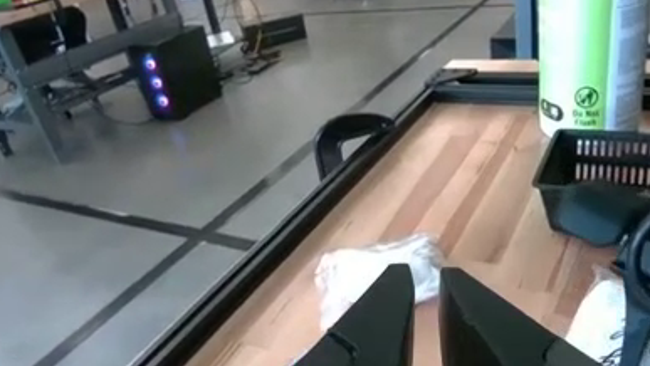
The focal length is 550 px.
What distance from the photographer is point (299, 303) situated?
43.8cm

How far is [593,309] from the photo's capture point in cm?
33.0

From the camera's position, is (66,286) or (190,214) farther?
(190,214)

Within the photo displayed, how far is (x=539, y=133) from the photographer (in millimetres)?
615

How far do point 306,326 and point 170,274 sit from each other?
70.05 inches

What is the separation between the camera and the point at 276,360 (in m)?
0.387

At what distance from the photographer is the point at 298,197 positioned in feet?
7.980

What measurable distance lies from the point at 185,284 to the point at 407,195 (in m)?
1.606

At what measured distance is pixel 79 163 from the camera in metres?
3.296

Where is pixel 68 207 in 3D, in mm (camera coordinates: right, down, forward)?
(-1264, 125, 2814)

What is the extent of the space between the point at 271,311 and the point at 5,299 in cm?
212.1

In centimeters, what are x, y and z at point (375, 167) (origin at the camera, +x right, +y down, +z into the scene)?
(5.8, -1.8, 61.9)

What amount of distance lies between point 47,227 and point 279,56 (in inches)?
98.57

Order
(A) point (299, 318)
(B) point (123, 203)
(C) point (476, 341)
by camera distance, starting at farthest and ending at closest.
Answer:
(B) point (123, 203), (A) point (299, 318), (C) point (476, 341)

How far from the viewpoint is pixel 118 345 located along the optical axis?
1.784m

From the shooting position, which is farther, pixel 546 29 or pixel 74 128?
pixel 74 128

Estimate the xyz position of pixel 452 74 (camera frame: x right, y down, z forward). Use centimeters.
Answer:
(18.9, -16.0, 79.7)

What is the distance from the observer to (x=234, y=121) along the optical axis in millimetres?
3477

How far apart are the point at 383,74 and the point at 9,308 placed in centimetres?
257.9

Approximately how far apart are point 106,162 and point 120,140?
304 mm

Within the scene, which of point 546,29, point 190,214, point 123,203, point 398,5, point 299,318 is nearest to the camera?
point 299,318

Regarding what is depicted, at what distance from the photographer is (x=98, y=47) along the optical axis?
137.68 inches
